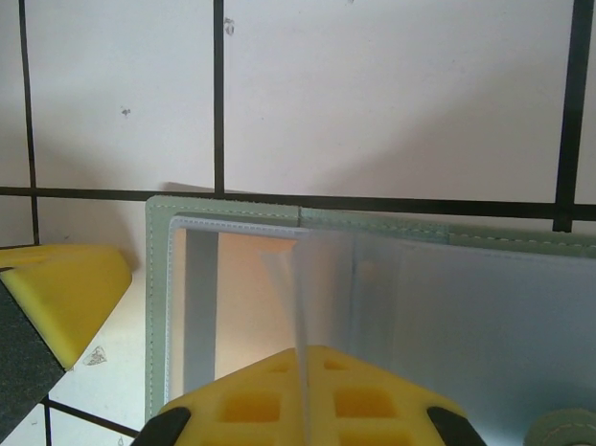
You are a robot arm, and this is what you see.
| nearer of the spot at pixel (580,386) and the spot at pixel (13,219) | the spot at pixel (580,386) |
| the spot at pixel (147,113) depth beyond the spot at pixel (446,40) | 0.041 metres |
| foreground pick, the spot at pixel (286,403) vs the spot at pixel (557,370) | the spot at pixel (286,403) |
| spatial distance the spot at pixel (580,386) to the spot at pixel (286,403) | 0.076 metres |
| distance between the spot at pixel (557,370) and the spot at pixel (446,40) | 0.088 metres |
